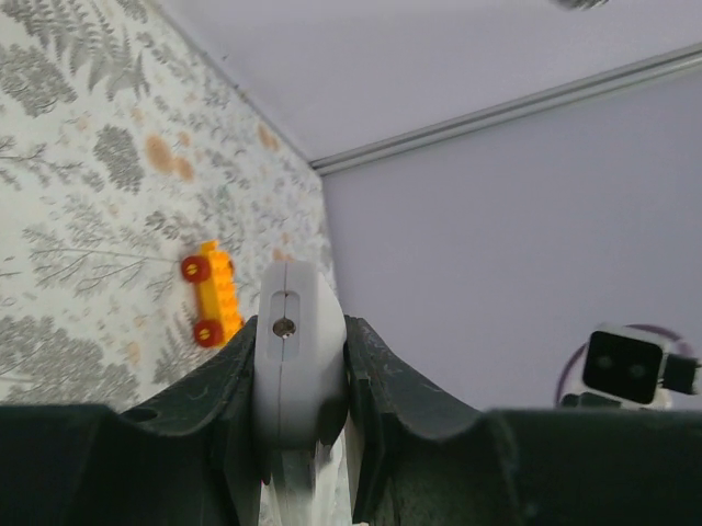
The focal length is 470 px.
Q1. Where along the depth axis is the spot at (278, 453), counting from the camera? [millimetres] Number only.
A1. 99

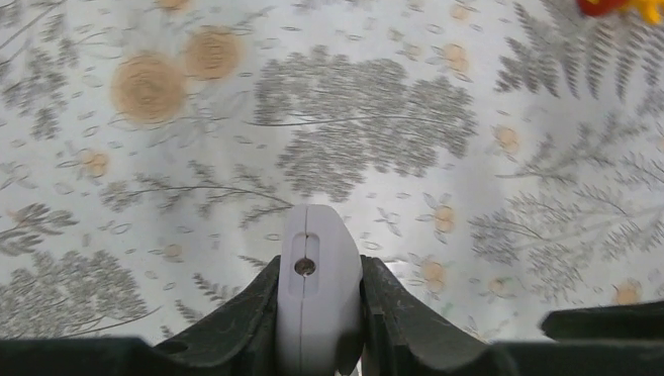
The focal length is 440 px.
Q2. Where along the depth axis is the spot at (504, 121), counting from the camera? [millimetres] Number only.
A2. 266

